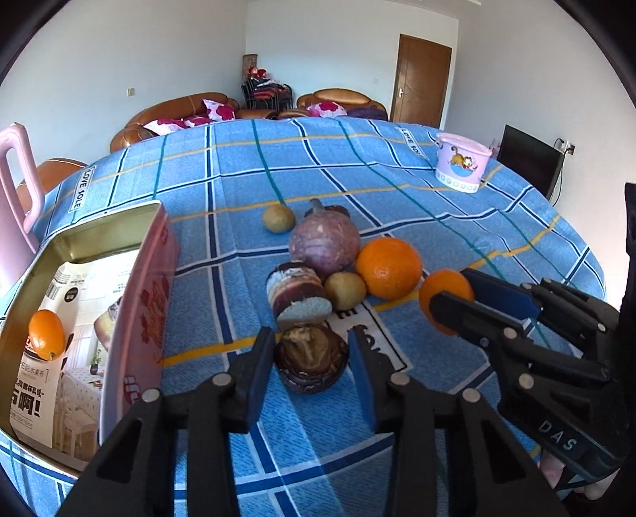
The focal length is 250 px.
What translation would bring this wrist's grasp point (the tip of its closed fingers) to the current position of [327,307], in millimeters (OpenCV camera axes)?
(9, -16, 0)

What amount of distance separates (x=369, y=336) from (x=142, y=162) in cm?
39.0

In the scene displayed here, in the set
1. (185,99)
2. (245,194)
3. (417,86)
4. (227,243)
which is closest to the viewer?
(227,243)

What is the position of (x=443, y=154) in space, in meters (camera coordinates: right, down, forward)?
(0.220, -0.196, 0.329)

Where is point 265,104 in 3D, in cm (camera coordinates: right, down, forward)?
(-69.7, -254.8, 302.1)

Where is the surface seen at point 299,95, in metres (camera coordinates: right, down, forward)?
(-0.193, -2.939, 3.273)

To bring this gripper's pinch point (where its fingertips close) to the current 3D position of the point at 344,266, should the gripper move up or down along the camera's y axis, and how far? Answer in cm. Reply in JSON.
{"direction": "up", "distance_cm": 3.8}

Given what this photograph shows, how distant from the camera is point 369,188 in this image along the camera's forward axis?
0.956 feet

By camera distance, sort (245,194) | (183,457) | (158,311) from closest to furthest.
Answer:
(183,457), (158,311), (245,194)

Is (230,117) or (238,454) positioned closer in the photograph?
(238,454)

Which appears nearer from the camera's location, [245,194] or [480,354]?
[480,354]

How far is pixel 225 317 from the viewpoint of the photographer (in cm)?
14.5

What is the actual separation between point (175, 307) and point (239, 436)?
9.9 centimetres

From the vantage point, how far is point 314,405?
0.110 meters

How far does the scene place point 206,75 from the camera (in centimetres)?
229.8

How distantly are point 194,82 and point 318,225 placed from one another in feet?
11.546

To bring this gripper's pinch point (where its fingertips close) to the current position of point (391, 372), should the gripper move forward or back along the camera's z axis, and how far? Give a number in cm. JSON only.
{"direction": "back", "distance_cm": 4.8}

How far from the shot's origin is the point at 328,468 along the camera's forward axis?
0.280 feet

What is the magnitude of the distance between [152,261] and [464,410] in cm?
17.7

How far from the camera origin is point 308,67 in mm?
2912

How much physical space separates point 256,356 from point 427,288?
9.7 cm

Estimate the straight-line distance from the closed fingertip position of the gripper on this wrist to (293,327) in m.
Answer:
0.016

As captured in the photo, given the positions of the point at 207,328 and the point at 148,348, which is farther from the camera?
the point at 207,328

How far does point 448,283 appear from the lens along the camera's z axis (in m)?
0.119

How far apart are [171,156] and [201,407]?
1.199 ft

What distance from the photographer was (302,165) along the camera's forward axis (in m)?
0.321

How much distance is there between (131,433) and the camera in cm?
4.7
